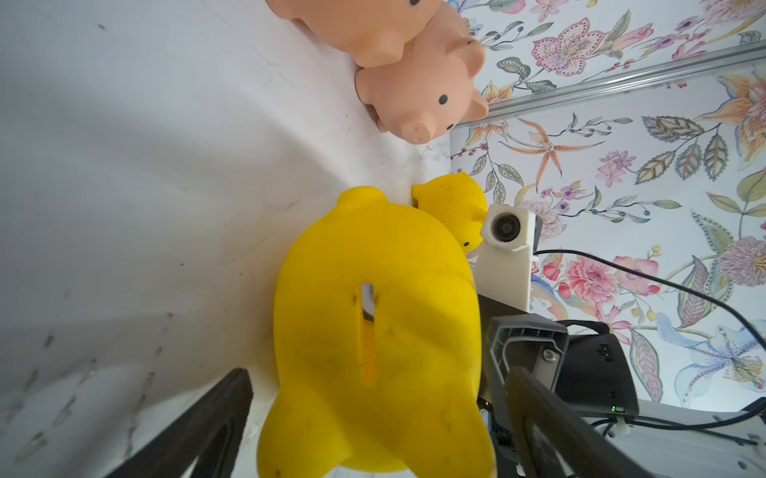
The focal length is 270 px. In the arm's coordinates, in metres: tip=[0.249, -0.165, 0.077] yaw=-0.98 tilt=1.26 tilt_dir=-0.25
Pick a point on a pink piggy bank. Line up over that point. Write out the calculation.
Pink piggy bank: at (421, 93)
Going straight down, the gripper lands at: (380, 384)
Gap right in the image ≈ 0.092 m
Gap up in the image ≈ 0.180 m
Image right, in the arm's axes = (cos(yaw), sin(yaw)) = (cos(-0.98), sin(-0.98)) = (0.557, -0.830)
Image up, in the arm's axes = (-sin(yaw), cos(yaw)) = (0.830, 0.557)
Move = gap right * image right + gap up * image up = 0.092 * (0.557, -0.830) + 0.180 * (0.830, 0.557) = (0.201, 0.024) m
Goal = tip + move = (0.249, -0.165) + (0.201, 0.024) = (0.450, -0.141) m
Distance to move = sqrt(0.201^2 + 0.024^2) = 0.202 m
Lined up before the move (within 0.02 m)? 0.202 >= 0.02, so no
